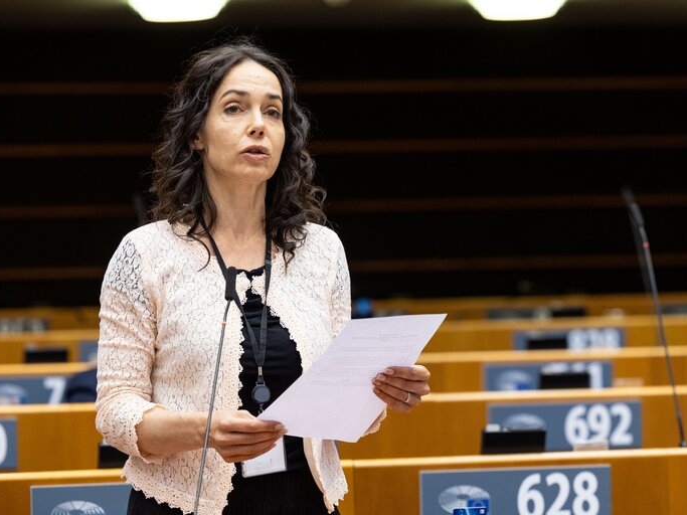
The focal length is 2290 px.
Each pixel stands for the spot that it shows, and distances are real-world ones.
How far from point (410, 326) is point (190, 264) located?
46cm

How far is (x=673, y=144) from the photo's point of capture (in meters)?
22.4

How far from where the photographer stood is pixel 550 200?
22330 millimetres

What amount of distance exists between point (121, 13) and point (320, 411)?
52.4 ft

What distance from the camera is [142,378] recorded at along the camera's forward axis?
3708 millimetres

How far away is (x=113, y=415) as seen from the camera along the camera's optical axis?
3.62m

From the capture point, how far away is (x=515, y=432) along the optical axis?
6.66 meters

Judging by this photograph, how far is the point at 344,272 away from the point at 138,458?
0.60m

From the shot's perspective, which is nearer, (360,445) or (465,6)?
(360,445)

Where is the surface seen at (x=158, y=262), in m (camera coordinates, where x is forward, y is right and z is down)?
(3.78, -0.31, 0.01)

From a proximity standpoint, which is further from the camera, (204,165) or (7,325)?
(7,325)

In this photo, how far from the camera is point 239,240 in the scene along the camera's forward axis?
3980 mm

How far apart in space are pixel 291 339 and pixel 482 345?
34.6 feet

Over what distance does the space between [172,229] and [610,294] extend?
735 inches

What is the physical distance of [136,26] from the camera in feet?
68.7

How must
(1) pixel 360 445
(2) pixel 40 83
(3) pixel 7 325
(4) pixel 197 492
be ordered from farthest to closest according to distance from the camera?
1. (2) pixel 40 83
2. (3) pixel 7 325
3. (1) pixel 360 445
4. (4) pixel 197 492

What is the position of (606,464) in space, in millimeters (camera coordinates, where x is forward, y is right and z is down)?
(6136, 704, 554)

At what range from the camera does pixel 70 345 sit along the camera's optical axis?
1393 centimetres

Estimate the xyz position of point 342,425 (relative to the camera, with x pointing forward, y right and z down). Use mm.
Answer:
(3715, -2, 273)

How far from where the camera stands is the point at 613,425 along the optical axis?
8.88m

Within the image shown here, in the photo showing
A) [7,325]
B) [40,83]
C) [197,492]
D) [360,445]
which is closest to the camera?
[197,492]

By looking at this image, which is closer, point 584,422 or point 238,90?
point 238,90

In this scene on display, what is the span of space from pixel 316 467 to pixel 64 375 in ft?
23.2
